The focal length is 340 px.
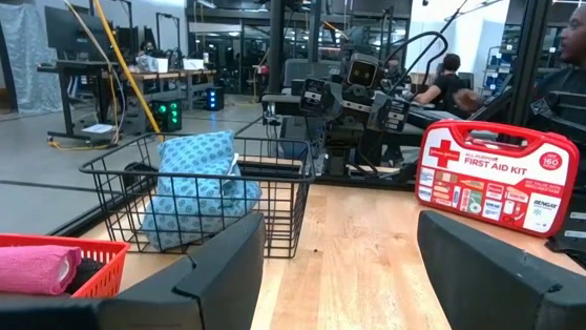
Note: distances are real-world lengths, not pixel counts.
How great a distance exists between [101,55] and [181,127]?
134.2 cm

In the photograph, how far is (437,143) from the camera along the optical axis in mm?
620

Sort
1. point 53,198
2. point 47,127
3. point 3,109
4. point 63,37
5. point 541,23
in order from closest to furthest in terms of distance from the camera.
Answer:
point 541,23 < point 53,198 < point 63,37 < point 47,127 < point 3,109

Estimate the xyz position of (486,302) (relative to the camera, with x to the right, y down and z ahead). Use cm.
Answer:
(4.1, 2.9, 7.0)

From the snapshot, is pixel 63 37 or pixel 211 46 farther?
pixel 211 46

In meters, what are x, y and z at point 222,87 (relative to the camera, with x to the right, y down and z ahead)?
(-1.158, -1.268, 5.643)

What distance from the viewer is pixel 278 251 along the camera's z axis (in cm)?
47.8

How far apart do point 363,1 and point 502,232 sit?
5.03 meters

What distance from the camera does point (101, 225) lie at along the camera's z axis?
52.6cm

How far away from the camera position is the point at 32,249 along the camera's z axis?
1.083 feet

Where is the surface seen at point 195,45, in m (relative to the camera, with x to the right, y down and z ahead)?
(-1.548, -1.907, 5.497)

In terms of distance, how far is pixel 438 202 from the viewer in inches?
25.17

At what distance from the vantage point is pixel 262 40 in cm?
544.2

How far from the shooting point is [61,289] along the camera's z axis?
1.076ft

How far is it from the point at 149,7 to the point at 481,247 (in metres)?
6.15

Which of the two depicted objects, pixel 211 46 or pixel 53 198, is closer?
pixel 53 198

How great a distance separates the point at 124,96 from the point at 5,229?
2.41m

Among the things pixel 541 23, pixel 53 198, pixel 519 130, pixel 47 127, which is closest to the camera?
pixel 519 130

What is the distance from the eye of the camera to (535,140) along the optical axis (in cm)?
52.1

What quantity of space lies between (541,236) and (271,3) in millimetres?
1064

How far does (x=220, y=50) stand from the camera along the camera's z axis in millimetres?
5530

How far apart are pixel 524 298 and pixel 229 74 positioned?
19.356ft

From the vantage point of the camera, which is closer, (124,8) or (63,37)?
(63,37)
